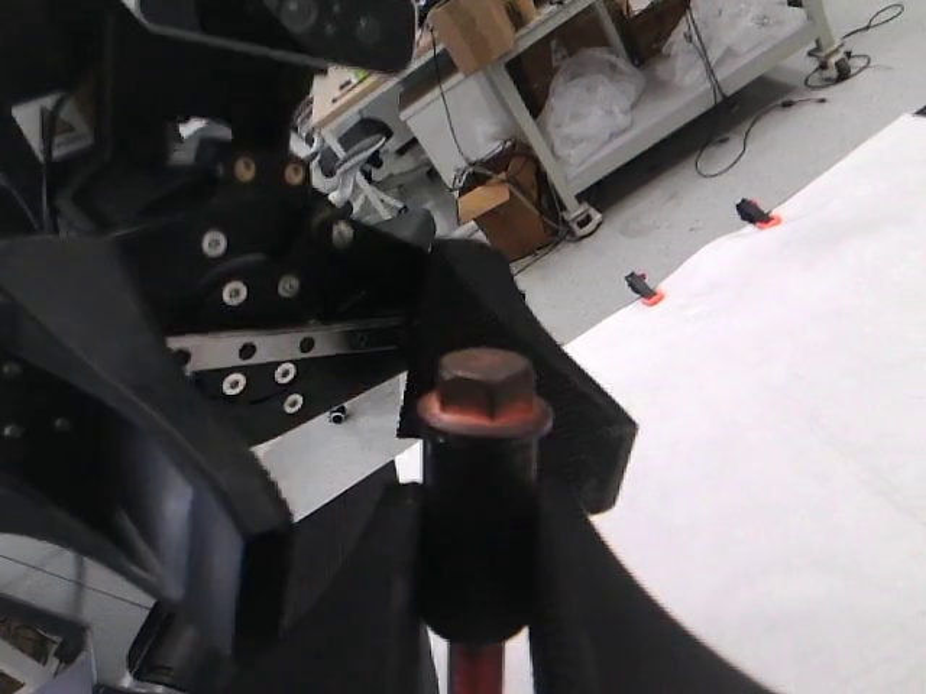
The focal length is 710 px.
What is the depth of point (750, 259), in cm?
64.4
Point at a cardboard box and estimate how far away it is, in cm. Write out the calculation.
Pixel: (510, 223)
Opposite edges: (491, 179), (530, 252)
Apparent size = sqrt((530 - 491)^2 + (252 - 179)^2) = 83 px
Physical size: about 29.3 cm
Depth = focal length * physical size / apparent size = 710 * 29.3 / 83 = 250.6 cm
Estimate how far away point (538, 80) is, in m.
2.586
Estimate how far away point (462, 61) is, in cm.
211.4
